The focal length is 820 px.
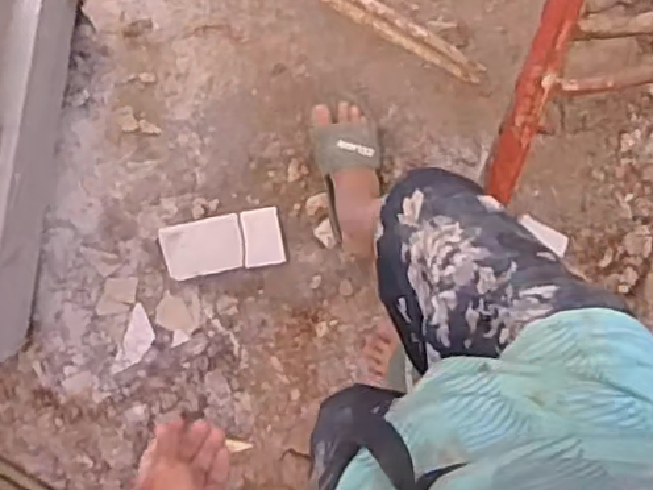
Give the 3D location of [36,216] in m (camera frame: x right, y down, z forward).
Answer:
(-0.469, -0.046, 1.350)

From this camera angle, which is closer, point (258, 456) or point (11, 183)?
point (11, 183)

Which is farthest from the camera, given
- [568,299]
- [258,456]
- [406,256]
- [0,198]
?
[258,456]

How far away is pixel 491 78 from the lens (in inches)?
53.91

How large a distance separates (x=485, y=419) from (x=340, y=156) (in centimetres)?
75.9

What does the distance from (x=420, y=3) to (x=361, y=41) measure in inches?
4.54

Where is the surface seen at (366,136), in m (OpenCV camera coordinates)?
(0.064, -0.172, 1.297)

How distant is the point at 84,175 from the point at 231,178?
241 millimetres

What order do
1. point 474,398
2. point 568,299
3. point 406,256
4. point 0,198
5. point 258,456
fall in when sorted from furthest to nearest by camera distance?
point 258,456 > point 0,198 > point 406,256 > point 568,299 > point 474,398

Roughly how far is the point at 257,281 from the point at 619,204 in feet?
2.23

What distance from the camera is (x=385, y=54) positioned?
137.2 centimetres

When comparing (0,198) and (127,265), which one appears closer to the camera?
(0,198)

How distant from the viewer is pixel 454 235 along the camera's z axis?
2.473 ft

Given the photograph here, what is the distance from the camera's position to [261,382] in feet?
5.00

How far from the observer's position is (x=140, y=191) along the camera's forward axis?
1.41 meters

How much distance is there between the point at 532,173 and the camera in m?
1.44

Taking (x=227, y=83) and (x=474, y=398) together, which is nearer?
(x=474, y=398)

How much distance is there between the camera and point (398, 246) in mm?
816

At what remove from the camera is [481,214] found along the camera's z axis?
30.68 inches

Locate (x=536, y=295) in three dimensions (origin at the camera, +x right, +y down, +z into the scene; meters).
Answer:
(0.169, 0.041, 0.655)

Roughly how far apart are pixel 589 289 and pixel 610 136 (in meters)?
0.91

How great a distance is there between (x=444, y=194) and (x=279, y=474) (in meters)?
0.87

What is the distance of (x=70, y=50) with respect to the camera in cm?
138.3
